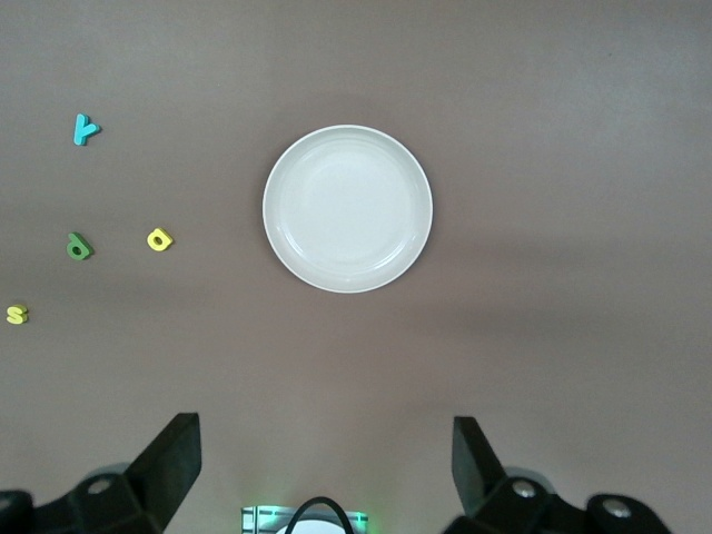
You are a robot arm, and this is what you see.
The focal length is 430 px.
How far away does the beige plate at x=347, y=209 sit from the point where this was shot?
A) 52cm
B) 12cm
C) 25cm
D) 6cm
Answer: A) 52cm
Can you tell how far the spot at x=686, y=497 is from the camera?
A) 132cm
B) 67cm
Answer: B) 67cm
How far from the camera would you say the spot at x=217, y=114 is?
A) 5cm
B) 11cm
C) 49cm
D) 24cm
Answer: C) 49cm
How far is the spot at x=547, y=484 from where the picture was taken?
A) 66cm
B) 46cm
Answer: A) 66cm
